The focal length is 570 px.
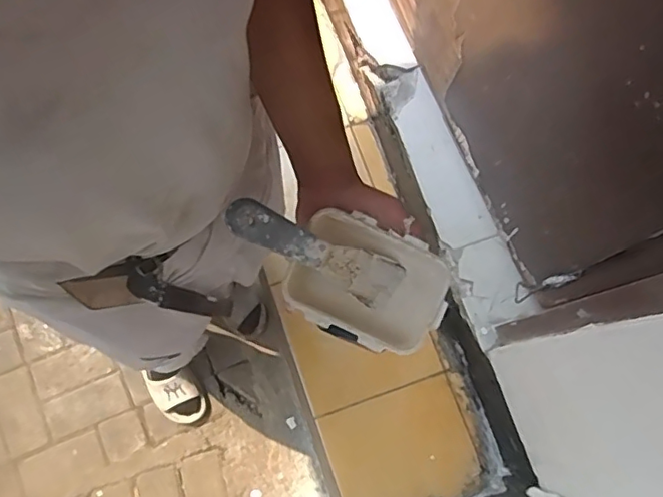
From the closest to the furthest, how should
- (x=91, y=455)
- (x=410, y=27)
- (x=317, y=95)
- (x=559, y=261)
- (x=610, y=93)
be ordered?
(x=317, y=95) < (x=610, y=93) < (x=559, y=261) < (x=410, y=27) < (x=91, y=455)

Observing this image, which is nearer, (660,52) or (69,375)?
(660,52)

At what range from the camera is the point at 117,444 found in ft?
4.486

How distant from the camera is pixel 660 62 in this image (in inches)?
23.73

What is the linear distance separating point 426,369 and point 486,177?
421 millimetres

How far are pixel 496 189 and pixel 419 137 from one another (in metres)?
0.203

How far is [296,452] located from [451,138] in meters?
0.835

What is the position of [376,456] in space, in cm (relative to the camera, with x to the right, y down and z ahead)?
(9.0, 42.4, 116.0)

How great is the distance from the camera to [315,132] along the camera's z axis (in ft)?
1.735

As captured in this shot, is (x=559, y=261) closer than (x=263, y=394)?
Yes

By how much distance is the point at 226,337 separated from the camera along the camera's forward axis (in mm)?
1449

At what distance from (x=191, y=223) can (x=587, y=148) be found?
56.2 centimetres

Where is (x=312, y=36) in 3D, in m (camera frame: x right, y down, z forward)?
(-0.017, -0.189, 0.508)

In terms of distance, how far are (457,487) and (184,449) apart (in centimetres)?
65.0

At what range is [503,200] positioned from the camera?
1051 mm

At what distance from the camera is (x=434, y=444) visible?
3.857 feet

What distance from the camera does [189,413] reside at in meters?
1.361

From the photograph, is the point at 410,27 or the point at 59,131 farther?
the point at 410,27

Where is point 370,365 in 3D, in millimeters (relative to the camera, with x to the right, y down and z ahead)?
(82, 249, 1213)

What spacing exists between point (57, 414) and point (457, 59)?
3.954ft

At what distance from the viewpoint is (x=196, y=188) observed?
41.5 centimetres

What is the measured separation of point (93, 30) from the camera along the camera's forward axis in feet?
0.802

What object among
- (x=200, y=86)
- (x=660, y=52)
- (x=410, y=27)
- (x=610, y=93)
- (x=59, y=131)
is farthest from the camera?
(x=410, y=27)
